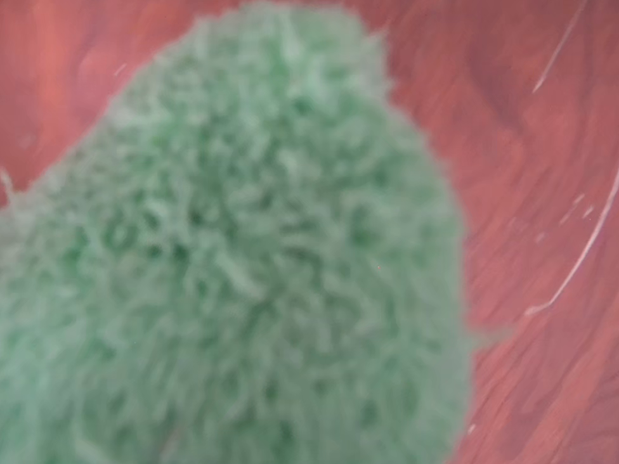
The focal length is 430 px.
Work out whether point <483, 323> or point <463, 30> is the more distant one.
Point <483, 323>.

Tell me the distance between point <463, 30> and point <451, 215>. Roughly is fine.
~2 in.

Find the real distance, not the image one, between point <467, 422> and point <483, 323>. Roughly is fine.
~2 in.

